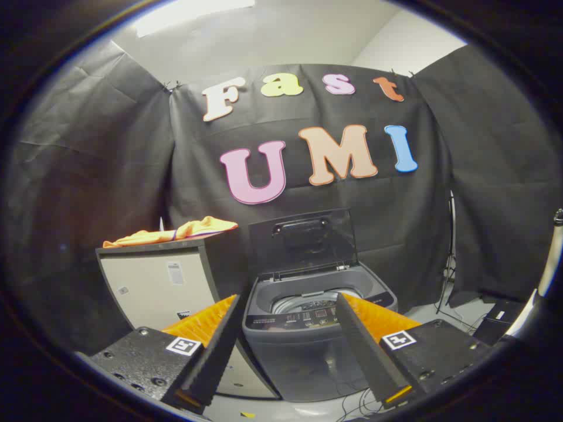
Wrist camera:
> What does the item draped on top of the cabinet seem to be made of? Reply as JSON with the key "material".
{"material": "fabric"}
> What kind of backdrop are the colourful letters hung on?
Black fabric curtain
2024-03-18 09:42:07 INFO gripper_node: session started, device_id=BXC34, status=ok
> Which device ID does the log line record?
The log line records the device ID BXC34.
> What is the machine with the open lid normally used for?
Washing clothes
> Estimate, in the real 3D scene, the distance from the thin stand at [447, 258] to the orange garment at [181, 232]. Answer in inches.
52.4 in
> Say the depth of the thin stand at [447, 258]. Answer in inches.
31.9 in
